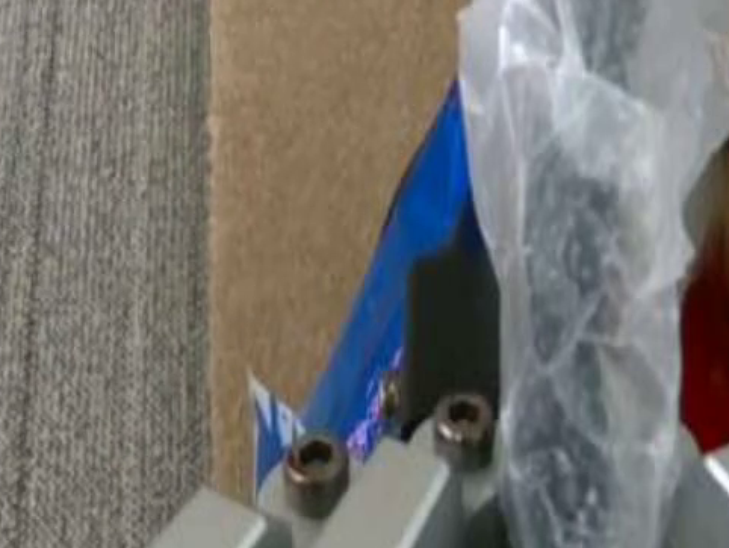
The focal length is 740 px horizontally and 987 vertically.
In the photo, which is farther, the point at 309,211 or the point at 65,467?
the point at 309,211

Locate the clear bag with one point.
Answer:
(583, 149)

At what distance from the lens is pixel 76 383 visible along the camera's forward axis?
0.428 meters

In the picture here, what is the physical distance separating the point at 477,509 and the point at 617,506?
1.8 centimetres

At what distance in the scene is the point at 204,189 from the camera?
469mm

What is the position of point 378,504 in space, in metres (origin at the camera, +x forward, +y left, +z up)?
(0.086, -0.002, -0.020)

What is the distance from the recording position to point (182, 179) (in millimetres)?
470

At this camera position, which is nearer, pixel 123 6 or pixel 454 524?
pixel 454 524

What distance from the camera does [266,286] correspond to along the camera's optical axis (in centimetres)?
44.7

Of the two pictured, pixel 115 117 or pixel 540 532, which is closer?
pixel 540 532

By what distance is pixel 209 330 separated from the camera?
441 mm

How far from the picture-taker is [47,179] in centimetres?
46.2

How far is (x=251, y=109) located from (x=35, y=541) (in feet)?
0.731

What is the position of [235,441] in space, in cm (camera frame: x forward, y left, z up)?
(41.8, 7.0, -6.9)

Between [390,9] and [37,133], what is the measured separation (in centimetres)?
23.5

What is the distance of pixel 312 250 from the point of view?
45.7 cm

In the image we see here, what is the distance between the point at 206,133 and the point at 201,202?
0.119 feet

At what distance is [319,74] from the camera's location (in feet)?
1.619
